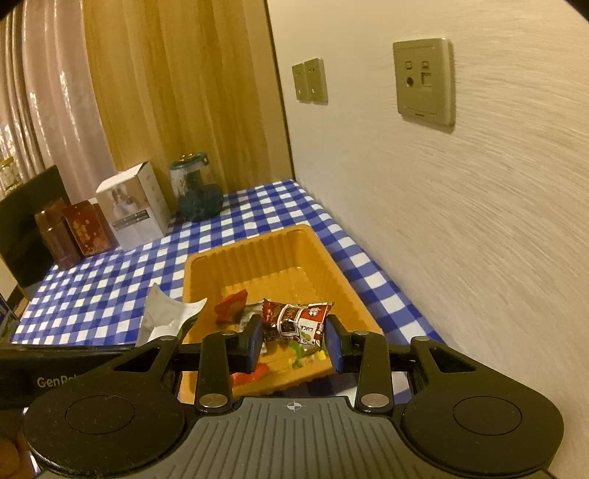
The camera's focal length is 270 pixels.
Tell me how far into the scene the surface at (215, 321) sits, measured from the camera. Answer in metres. Around 0.39 meters
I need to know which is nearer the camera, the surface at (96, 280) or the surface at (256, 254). The surface at (256, 254)
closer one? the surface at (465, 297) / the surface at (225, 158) The surface at (465, 297)
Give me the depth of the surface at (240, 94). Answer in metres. Around 0.65 meters
